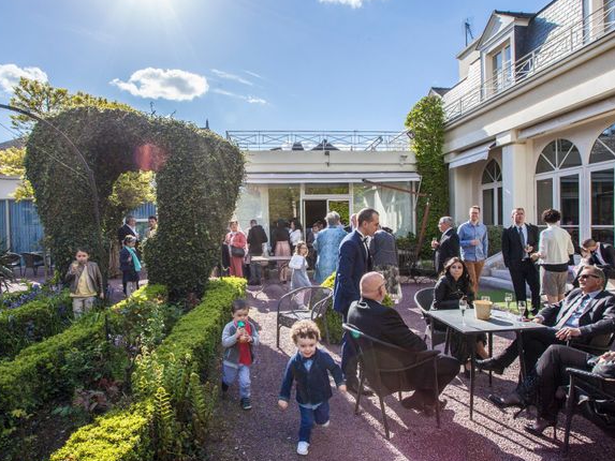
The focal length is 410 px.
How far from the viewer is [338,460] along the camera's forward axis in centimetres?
281

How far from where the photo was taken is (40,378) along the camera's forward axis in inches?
138

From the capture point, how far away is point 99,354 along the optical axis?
3693 millimetres

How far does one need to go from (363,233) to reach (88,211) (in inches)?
209

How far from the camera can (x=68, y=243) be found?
672 cm

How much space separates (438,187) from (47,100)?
45.5ft

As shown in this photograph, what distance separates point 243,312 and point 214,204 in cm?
377

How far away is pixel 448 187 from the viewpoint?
1504 cm

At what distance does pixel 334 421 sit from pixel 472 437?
105cm

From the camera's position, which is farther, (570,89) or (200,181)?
(570,89)

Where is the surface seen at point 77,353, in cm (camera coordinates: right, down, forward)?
(-207, 111, 360)

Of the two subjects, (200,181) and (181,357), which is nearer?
(181,357)

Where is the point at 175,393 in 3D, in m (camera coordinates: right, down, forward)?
(-0.88, 1.09, 2.68)

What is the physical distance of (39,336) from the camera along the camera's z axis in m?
5.26

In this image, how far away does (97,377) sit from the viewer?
3.51 meters

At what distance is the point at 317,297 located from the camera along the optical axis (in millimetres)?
5590

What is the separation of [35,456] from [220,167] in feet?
17.0

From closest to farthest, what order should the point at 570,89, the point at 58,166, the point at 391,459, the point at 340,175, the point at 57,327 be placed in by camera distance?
the point at 391,459
the point at 57,327
the point at 58,166
the point at 570,89
the point at 340,175

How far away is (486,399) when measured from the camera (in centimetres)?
370

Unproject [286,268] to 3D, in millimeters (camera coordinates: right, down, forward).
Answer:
(-595, 1043, 11140)

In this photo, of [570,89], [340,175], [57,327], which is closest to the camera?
[57,327]

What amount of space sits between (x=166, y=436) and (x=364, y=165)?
13709mm
